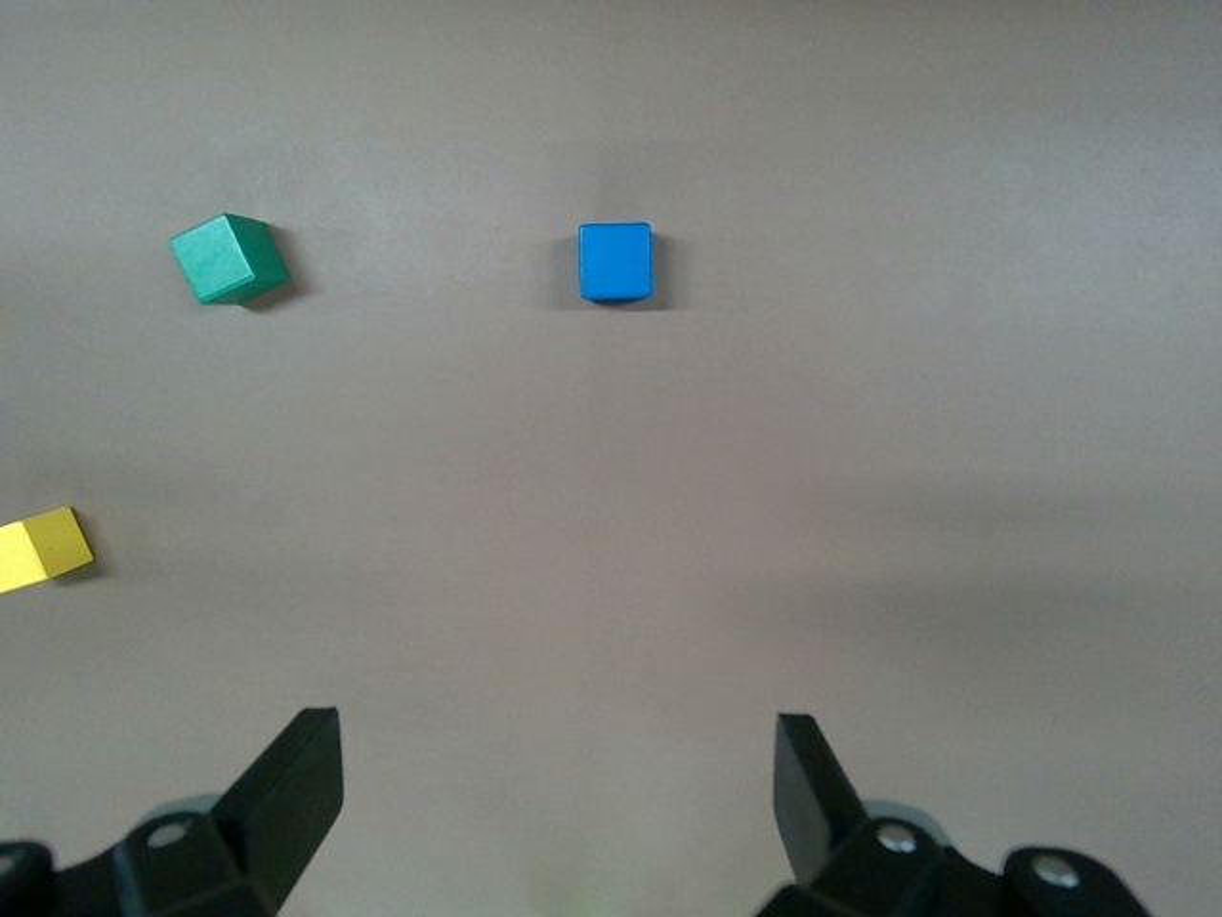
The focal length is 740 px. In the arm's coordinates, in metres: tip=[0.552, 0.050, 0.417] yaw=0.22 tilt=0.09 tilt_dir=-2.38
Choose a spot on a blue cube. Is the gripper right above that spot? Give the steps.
Blue cube: at (613, 249)
Where the gripper would land: (638, 450)
Gap right in the image ≈ -0.012 m
Gap up in the image ≈ 0.146 m
Image right, in the arm's axes = (cos(yaw), sin(yaw)) = (cos(0.22), sin(0.22)) = (0.976, 0.218)
Image up, in the arm's axes = (-sin(yaw), cos(yaw)) = (-0.218, 0.976)
Move = gap right × image right + gap up × image up = -0.012 × (0.976, 0.218) + 0.146 × (-0.218, 0.976) = (-0.044, 0.140) m
Goal = tip + move = (0.552, 0.050) + (-0.044, 0.140) = (0.508, 0.190) m
Distance to move = √((-0.044)² + 0.140²) = 0.147 m
Lined up (within 0.02 m)? 0.147 ≥ 0.02, so no
